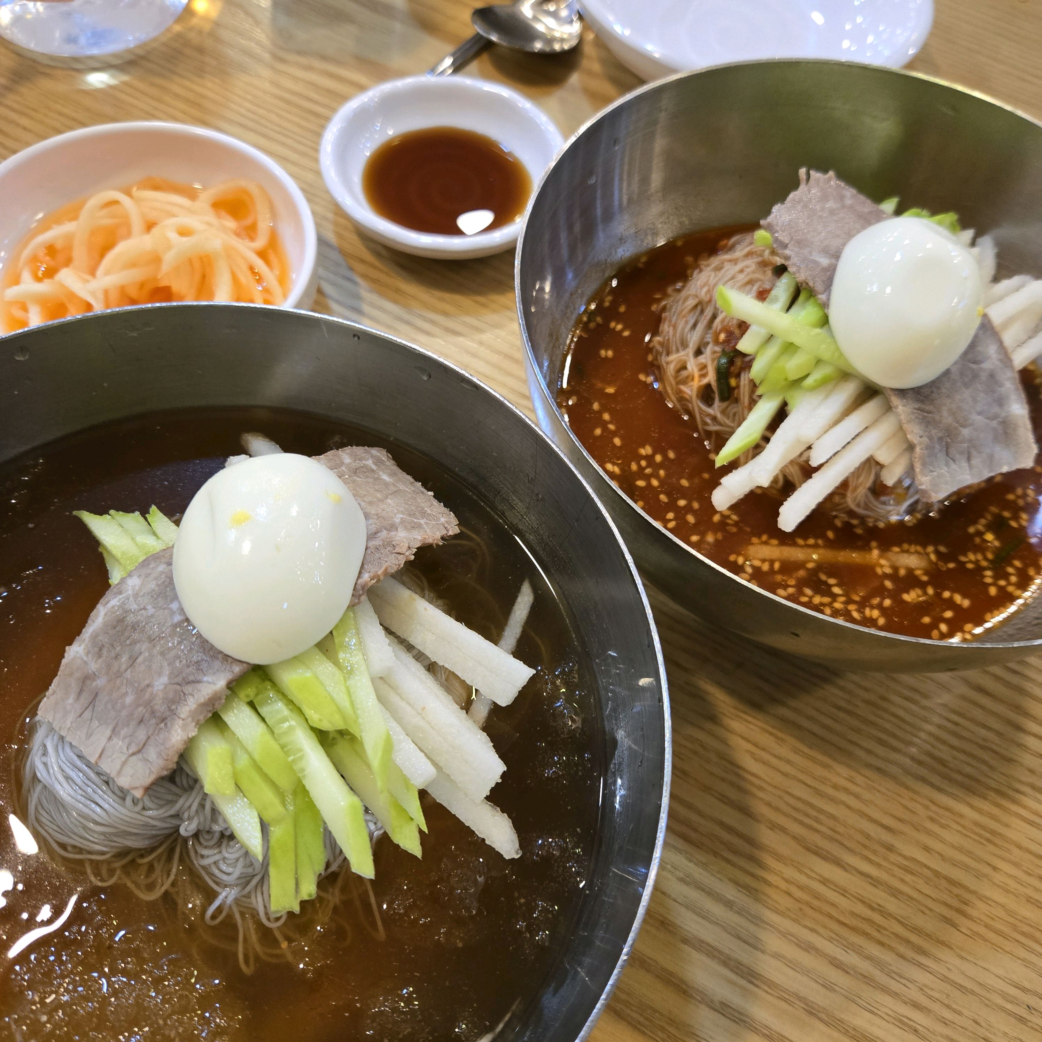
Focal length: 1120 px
**When you look at this photo, can you tell me which of the two, the boiled egg half at (268,557) or the small white sauce dish at (421,115), is positioned farther away from the camera that took it? Return JSON.**
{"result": "small white sauce dish"}

**Does a 7 centimeters opening suffice to grasp the boiled egg half at (268,557) across its width? Return JSON.**
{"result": true}

**How wide must the gripper open to fit around the small white sauce dish at (421,115) (centimeters)? Return JSON.**
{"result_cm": 8.9}

**How wide does the hand have to open to take the sliced beef at (184,670) (centimeters)? Return JSON.**
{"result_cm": 3.5}

**gripper aperture needed for the julienned cucumber at (320,779) (centimeters)? Return JSON.**
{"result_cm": 0.8}

**For this image, determine the depth of the sliced beef at (184,670). In centimeters, please. Return JSON.**
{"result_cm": 25.8}

